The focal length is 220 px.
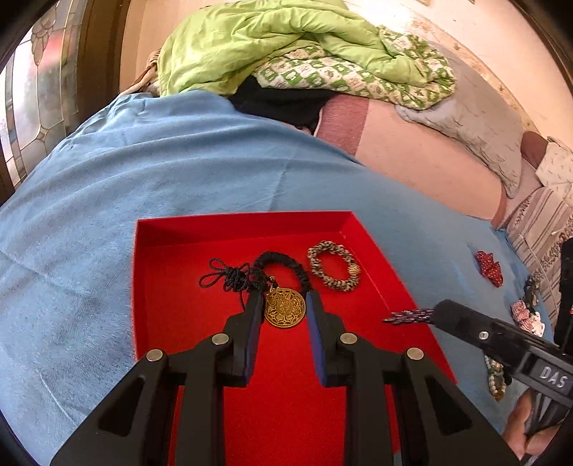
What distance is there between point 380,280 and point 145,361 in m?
0.23

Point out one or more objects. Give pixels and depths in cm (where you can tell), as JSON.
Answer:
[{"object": "red bow", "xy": [489, 265]}, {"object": "gold medallion", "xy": [285, 308], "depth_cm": 12.2}, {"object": "red tray", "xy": [172, 229], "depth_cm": 17.9}, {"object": "blue bedspread", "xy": [179, 161], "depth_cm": 26.1}, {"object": "black cord", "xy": [233, 276]}]

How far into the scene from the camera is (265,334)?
162 mm

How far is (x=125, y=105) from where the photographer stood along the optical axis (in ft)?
1.13

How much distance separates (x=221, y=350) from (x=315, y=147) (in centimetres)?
46.1

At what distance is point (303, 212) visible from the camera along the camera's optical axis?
23.1 centimetres

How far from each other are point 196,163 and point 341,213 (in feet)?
0.67

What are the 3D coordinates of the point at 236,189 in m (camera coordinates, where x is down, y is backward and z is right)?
(-0.066, -0.282, -0.064)

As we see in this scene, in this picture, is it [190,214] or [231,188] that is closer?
[190,214]

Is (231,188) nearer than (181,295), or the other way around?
(181,295)

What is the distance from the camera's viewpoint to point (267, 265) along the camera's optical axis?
209mm

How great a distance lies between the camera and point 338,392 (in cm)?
14.2

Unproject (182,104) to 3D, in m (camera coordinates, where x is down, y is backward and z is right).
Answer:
(-0.301, -0.386, -0.230)

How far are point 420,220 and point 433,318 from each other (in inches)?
13.61

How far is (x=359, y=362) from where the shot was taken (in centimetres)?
6.5

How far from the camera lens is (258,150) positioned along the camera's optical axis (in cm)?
36.1

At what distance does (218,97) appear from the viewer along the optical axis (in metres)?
0.42

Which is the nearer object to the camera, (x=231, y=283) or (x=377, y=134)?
(x=231, y=283)
